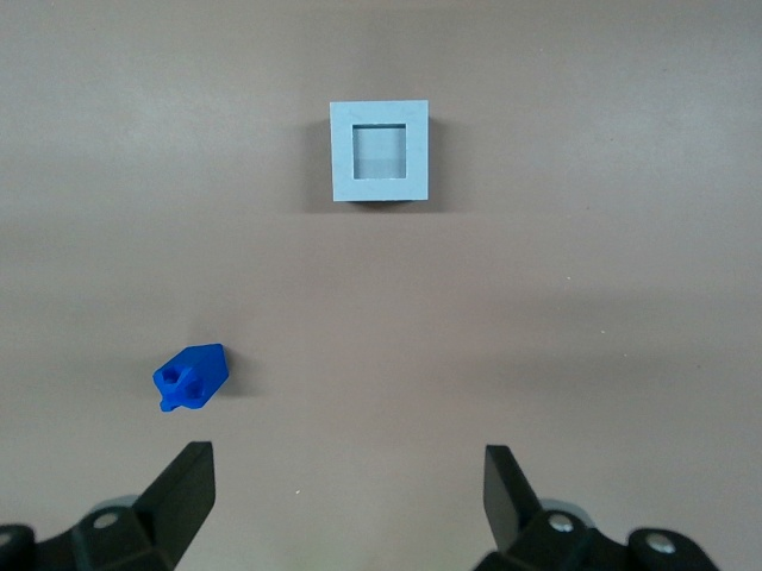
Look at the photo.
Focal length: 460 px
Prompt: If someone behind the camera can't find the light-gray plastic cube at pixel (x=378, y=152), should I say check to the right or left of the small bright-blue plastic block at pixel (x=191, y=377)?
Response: right

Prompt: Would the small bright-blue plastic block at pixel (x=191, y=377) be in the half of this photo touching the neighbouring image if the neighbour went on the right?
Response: no

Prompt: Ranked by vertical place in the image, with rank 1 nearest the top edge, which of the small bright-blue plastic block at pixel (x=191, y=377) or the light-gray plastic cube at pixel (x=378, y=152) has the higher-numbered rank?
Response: the small bright-blue plastic block

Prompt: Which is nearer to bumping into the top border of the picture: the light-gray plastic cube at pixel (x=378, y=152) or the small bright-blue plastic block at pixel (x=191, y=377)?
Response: the light-gray plastic cube

